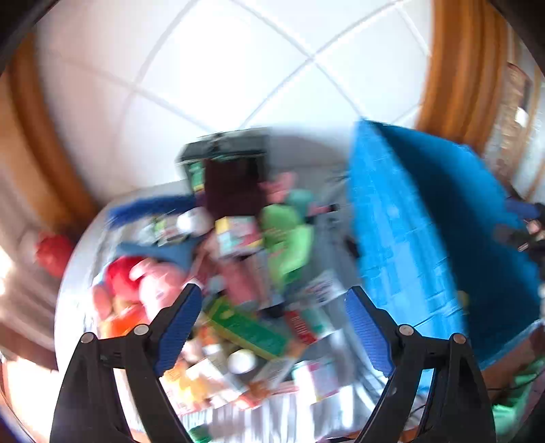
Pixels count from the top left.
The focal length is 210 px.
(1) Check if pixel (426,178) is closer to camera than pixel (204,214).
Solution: no
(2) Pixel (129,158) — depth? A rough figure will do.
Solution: 63 cm
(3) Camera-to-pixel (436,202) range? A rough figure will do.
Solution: 54 cm
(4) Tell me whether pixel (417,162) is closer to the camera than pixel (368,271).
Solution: no
